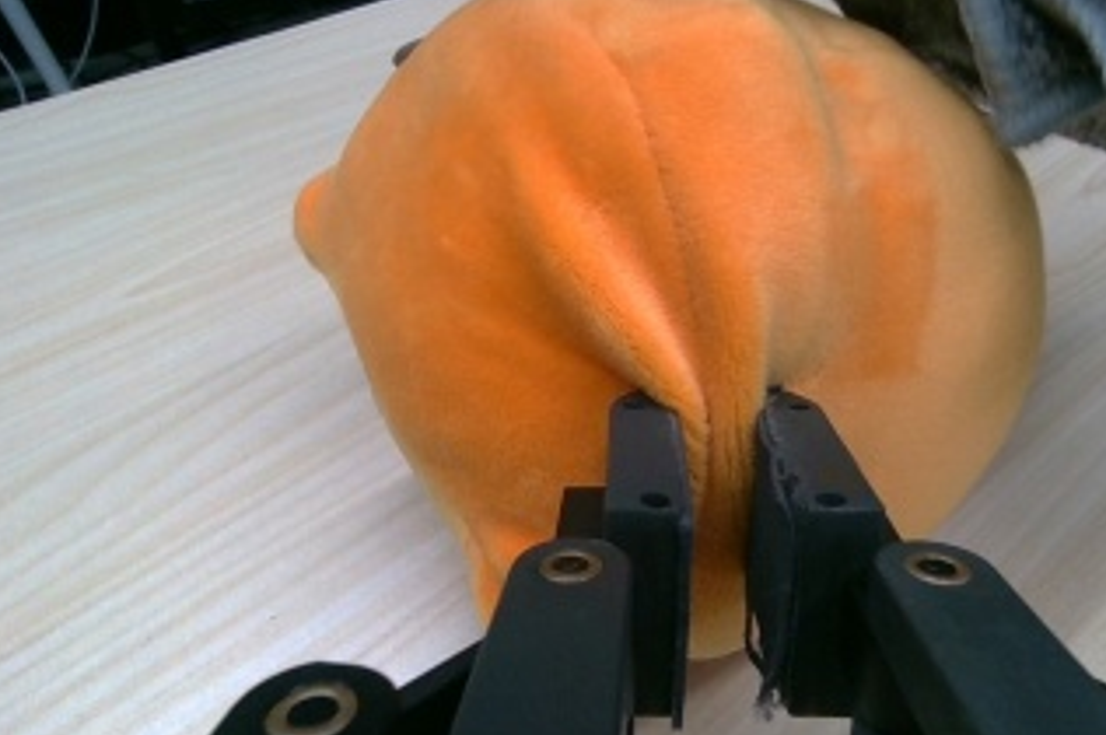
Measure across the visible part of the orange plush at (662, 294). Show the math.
Real size: about 11.3 cm
Edges: (393, 427), (990, 134)
Size in pixels = sqrt((990 - 393)^2 + (427 - 134)^2) = 665 px
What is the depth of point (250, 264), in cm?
25.0
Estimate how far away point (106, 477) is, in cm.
19.1
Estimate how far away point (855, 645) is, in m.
0.077
